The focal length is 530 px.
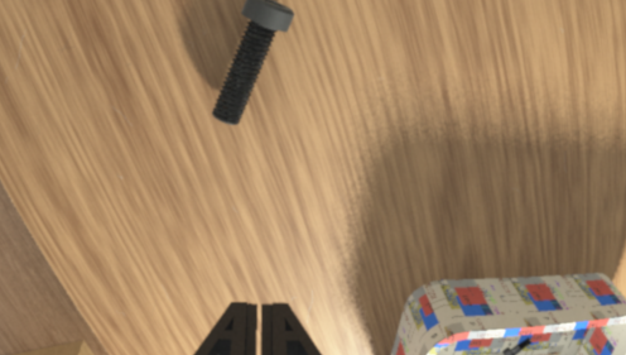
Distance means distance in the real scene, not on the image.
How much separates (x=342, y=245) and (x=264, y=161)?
9.4 centimetres

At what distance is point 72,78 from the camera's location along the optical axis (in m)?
0.330

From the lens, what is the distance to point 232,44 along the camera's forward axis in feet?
1.093

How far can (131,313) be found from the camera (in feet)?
1.378

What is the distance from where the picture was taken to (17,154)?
34.8 cm

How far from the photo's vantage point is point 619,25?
1.162 ft

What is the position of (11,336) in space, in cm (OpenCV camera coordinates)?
(-104.1, 57.5, 158.9)

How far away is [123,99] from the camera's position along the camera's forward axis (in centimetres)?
34.0

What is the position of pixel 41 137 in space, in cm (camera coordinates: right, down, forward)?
(-19.5, -2.8, 34.5)

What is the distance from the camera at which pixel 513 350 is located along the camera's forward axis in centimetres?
47.2

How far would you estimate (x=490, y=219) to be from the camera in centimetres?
41.5
